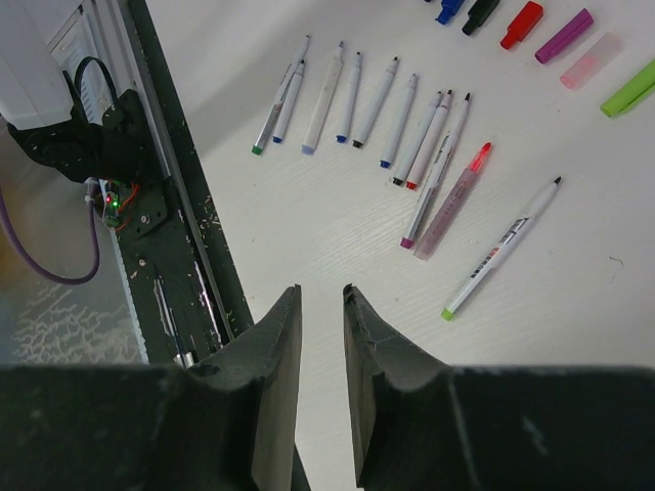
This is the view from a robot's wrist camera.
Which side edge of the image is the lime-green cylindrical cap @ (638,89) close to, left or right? right
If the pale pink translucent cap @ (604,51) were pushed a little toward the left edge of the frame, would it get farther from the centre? no
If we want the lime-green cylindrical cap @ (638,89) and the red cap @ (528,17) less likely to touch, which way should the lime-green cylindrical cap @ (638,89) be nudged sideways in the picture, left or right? right
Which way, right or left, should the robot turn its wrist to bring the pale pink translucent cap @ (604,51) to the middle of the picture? right
